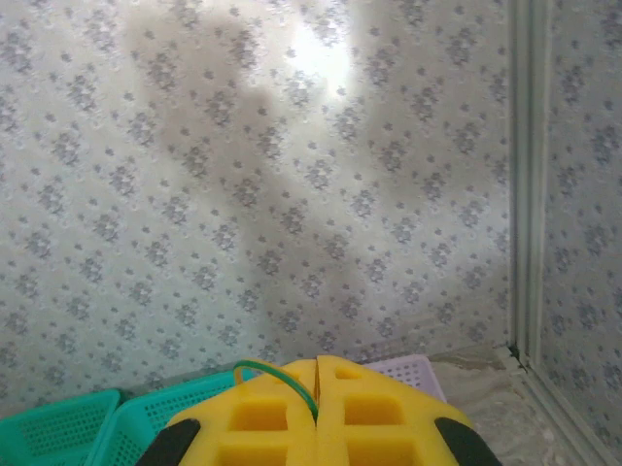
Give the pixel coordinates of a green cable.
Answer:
(289, 382)

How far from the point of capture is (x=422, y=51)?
523 millimetres

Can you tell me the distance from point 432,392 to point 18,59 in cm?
76.9

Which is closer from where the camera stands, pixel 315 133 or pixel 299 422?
pixel 299 422

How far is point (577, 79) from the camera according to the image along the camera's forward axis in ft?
1.497

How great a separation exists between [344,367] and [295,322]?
63.6 centimetres

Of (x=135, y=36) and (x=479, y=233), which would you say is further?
(x=479, y=233)

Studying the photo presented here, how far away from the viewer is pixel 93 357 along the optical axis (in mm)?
708

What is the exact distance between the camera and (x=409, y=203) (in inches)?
24.36

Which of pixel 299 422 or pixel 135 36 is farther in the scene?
pixel 135 36

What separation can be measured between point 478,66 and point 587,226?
266 millimetres

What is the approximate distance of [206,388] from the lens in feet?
2.266

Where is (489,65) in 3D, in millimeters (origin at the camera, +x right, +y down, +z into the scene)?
(252, -240, 536)

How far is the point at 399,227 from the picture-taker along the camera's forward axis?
63.6cm

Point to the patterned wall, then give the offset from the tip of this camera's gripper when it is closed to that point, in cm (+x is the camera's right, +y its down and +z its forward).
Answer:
(194, 194), offset (-18.3, -9.6, 49.5)

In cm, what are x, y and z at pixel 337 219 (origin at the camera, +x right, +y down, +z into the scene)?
(4.1, -2.2, 62.2)

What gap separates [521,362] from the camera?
0.730 m

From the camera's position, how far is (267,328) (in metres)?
0.706

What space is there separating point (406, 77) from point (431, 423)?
54.9 cm
